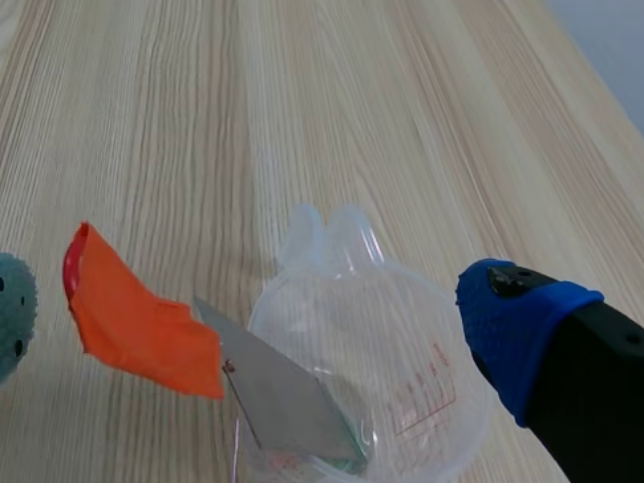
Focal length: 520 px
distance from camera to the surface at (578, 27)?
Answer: ~26.3 in
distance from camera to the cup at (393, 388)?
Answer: ~9.8 in
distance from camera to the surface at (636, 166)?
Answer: ~19.1 in
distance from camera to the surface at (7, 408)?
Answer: ~8.5 in
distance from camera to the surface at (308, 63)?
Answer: ~17.4 in
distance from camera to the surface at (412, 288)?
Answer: ~8.5 in
